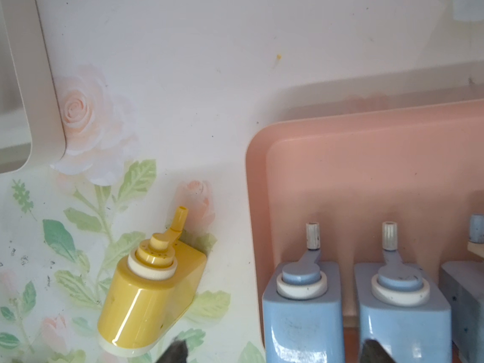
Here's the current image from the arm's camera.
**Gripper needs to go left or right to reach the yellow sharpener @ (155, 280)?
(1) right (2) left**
2

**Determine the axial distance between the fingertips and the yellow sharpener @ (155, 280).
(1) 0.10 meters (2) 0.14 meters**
1

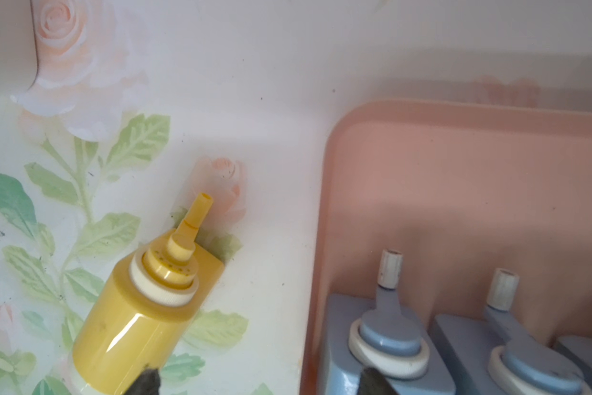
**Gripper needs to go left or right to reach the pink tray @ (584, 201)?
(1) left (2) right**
2

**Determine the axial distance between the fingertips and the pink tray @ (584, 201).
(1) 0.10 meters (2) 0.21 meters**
1

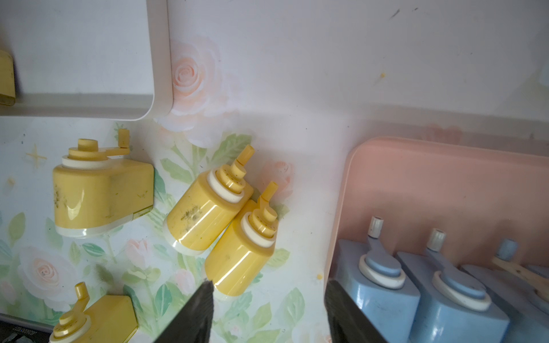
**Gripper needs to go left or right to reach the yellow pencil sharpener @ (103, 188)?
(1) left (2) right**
1

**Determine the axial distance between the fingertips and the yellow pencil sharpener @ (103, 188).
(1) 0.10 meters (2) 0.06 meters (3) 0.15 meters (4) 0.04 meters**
1

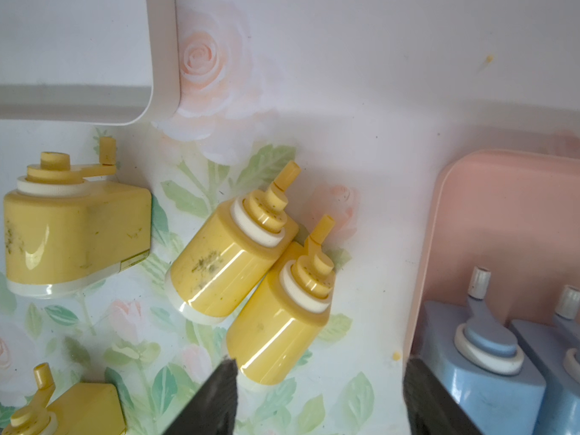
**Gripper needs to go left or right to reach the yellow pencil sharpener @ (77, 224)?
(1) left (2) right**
1

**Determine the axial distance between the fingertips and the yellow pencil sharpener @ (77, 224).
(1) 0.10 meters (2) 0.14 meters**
1

